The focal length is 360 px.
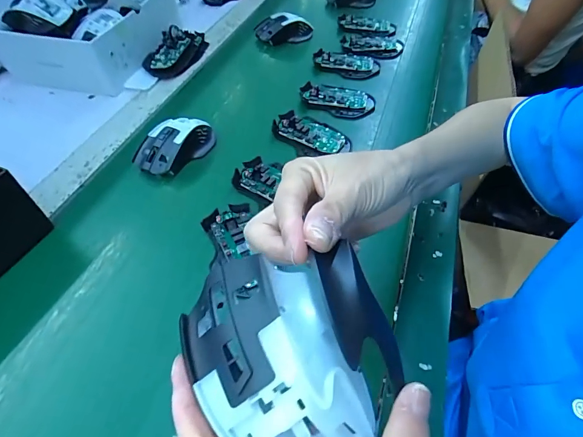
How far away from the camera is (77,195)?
47.1cm

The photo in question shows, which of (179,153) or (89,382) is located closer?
(89,382)

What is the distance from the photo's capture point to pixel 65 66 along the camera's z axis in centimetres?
58.1

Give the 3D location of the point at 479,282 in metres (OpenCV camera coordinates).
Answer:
(0.280, 0.094, 0.518)

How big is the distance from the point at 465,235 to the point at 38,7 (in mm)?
728

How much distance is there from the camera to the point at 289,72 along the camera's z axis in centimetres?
70.0

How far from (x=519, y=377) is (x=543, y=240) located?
14.61 inches

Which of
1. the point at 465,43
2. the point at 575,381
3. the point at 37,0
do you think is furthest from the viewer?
the point at 465,43

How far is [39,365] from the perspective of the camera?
1.134 ft

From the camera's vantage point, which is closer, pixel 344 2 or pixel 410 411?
pixel 410 411

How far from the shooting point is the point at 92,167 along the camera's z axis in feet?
1.635

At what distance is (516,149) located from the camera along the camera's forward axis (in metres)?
0.323

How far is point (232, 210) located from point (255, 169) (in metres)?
0.062

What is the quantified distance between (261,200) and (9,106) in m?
0.455

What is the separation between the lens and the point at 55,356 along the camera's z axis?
35.2cm

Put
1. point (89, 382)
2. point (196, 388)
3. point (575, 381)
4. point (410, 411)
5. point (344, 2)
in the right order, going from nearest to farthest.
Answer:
1. point (410, 411)
2. point (196, 388)
3. point (575, 381)
4. point (89, 382)
5. point (344, 2)

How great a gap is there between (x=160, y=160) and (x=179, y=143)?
0.031 m

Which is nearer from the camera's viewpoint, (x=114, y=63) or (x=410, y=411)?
(x=410, y=411)

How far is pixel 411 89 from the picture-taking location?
586 millimetres

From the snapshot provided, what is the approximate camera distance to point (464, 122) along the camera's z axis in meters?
0.322

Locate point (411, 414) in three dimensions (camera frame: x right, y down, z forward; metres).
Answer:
(0.049, 0.079, 0.145)

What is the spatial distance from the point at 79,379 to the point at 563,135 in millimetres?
469

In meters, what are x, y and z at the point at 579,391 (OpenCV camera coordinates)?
(0.161, 0.096, 0.192)
